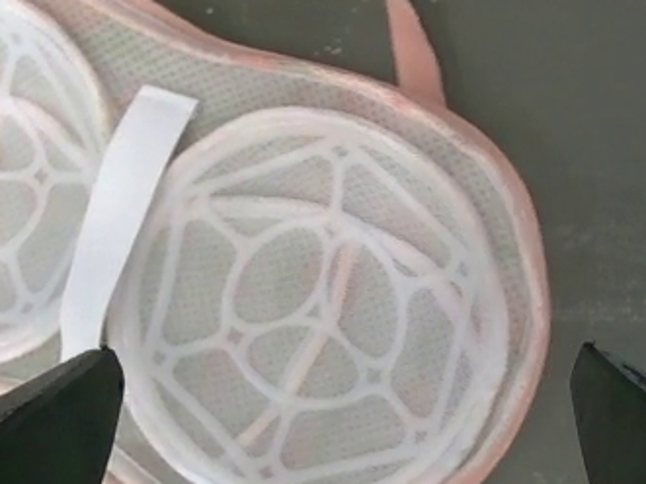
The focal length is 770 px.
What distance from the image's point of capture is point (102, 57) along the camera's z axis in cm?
29.2

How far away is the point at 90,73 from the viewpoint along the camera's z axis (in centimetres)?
29.0

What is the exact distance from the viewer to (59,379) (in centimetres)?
12.3

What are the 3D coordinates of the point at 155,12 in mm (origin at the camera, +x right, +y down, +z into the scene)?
(-62, -86, 291)

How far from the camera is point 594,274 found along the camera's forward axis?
282 millimetres

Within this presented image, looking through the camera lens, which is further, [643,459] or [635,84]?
[635,84]

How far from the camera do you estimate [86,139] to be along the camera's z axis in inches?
11.93

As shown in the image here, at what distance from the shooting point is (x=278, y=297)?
0.303 m

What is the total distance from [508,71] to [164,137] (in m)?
0.133

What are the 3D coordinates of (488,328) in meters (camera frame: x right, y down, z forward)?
(0.057, 0.030, 0.257)

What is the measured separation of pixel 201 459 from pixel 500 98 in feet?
0.588

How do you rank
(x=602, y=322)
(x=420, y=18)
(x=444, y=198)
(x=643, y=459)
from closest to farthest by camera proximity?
(x=643, y=459) → (x=444, y=198) → (x=602, y=322) → (x=420, y=18)

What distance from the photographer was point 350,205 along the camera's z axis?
28.6 cm

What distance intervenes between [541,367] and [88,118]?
192 mm

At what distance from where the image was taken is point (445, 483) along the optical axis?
0.264 metres

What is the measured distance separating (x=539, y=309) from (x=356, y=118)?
0.090 metres

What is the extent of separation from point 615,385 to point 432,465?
151mm

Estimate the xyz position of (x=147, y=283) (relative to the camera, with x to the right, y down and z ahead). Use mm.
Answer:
(-68, 17, 303)

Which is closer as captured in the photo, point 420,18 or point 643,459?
point 643,459

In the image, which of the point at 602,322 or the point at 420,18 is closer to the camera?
the point at 602,322

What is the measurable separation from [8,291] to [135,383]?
0.071 metres

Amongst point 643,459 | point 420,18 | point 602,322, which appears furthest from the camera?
point 420,18

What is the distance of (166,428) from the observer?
0.296 meters
